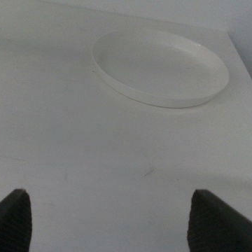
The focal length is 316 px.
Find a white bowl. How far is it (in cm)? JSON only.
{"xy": [160, 66], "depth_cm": 44.5}
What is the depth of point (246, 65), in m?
0.616
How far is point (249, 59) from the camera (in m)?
0.607
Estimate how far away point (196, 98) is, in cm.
36.9
